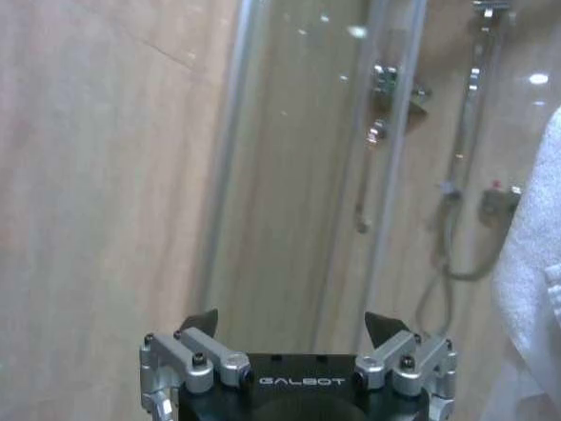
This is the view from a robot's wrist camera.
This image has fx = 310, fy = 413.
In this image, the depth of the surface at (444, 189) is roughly 1.27 metres.
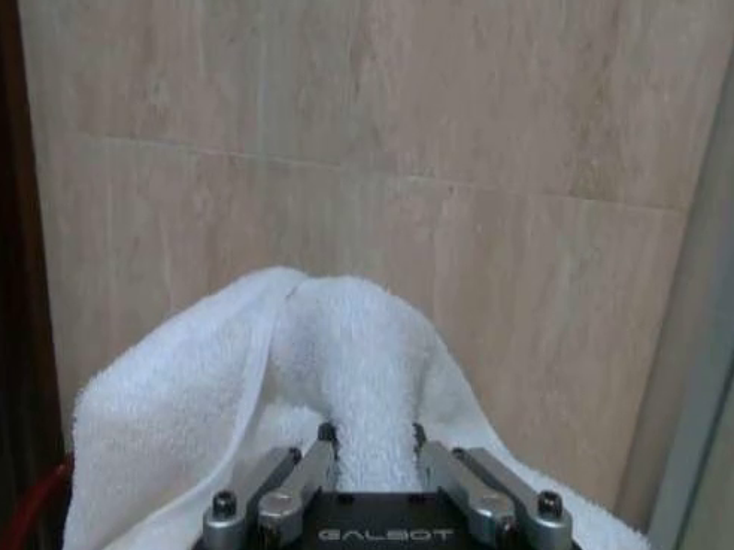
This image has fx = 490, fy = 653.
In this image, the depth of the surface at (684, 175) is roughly 0.43 metres.
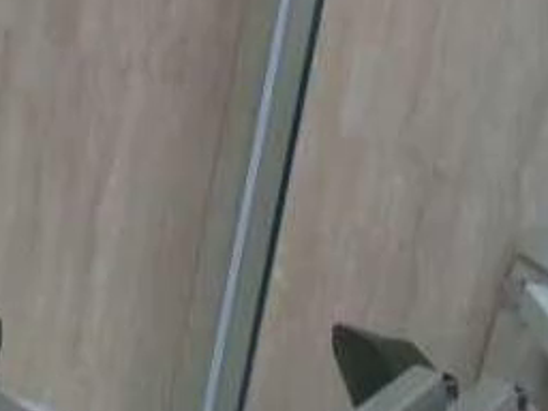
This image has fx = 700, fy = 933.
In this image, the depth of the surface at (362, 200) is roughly 1.23 metres.
